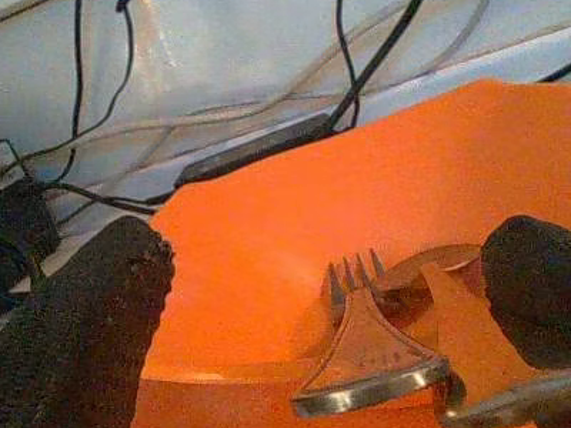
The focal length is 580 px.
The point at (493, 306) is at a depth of 103 mm.
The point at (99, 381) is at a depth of 73 mm.
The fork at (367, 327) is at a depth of 89 mm.
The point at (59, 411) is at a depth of 63 mm.
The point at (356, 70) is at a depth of 444 mm.
